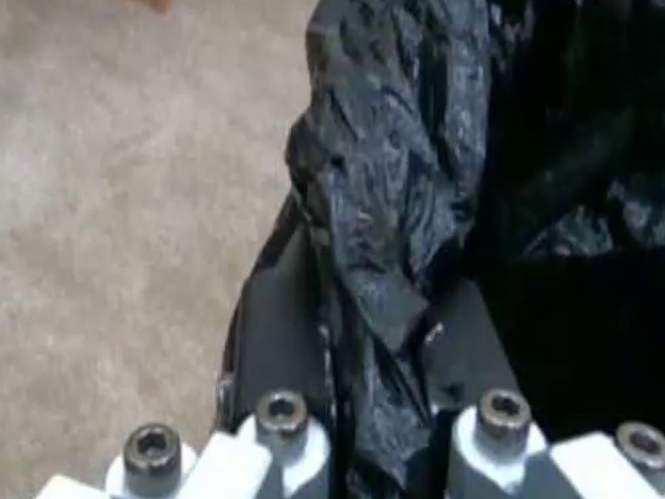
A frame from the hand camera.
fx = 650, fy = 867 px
the surface at x=24, y=290 depth from viewpoint: 564 millimeters
the trash bin at x=664, y=186 distance from lens: 185 millimeters
spatial distance the surface at x=254, y=36 to the trash bin at x=664, y=186: 916 millimeters
camera depth of the surface at x=343, y=186: 113 millimeters
the surface at x=398, y=373 range from camera: 99 millimeters
estimated depth of the surface at x=111, y=45: 879 millimeters
depth reading for the surface at x=428, y=453: 96 millimeters
